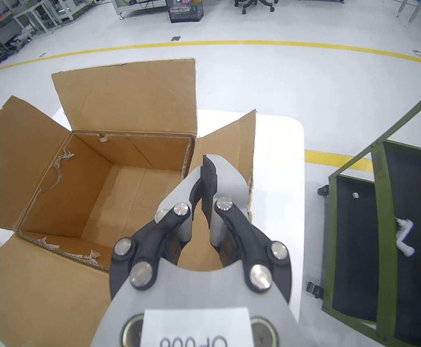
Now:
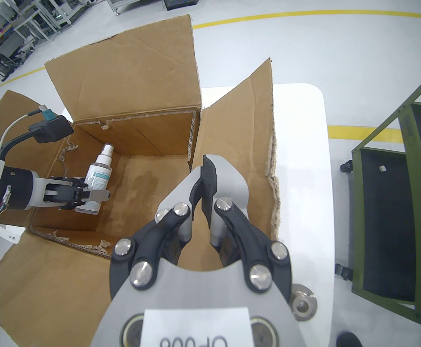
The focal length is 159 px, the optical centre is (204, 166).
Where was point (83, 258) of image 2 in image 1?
[73, 267]
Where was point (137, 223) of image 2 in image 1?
[123, 234]
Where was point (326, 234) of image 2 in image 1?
[296, 255]
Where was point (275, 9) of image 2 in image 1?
[272, 37]
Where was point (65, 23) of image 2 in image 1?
[67, 18]
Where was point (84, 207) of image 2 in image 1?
moved
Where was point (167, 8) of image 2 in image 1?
[171, 21]
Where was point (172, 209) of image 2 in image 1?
on the gripper
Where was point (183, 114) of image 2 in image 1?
[179, 139]
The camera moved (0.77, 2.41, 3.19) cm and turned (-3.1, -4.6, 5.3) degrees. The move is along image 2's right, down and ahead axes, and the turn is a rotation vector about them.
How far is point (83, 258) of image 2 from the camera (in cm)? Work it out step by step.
Match in image 1: (73, 267)
Lens distortion: too large to triangulate
Estimated depth ≈ 20.6 cm
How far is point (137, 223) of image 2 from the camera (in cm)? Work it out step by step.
Match in image 1: (123, 234)
Lens distortion: small
With the camera's turn undone = (123, 234) rotated by (3.1, 4.6, -5.3) degrees = (146, 228)
Disparity in x = 146 - 137 = 9 px, too small to triangulate
Estimated depth ≈ 37.7 cm
